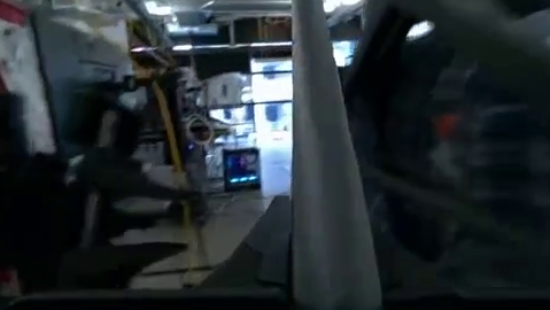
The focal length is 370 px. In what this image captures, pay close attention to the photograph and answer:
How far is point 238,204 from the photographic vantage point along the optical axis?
3.936m

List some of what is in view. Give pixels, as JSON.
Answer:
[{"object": "pale pole", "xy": [323, 168]}]

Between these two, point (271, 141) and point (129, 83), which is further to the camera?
point (271, 141)

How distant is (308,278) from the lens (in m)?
0.062

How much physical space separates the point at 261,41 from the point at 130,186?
16.285 feet

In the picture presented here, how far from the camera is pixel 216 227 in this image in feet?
10.759

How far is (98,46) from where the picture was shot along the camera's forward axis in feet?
3.688

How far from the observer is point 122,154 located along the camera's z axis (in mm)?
300

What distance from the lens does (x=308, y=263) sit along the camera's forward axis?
2.51 inches

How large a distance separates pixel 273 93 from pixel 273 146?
0.712m

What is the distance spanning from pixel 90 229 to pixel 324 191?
255 millimetres

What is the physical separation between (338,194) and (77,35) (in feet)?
3.793

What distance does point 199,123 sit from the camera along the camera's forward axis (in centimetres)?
324.4

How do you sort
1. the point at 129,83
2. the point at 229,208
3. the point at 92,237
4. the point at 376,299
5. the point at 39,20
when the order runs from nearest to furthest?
the point at 376,299 → the point at 92,237 → the point at 39,20 → the point at 129,83 → the point at 229,208

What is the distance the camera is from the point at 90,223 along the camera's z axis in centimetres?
27.3

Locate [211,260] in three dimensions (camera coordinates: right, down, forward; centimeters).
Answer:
(-45.5, 75.7, 270.7)

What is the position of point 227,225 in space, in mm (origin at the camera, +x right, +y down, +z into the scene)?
(-420, 629, 3348)

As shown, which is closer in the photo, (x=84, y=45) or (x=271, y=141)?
(x=84, y=45)
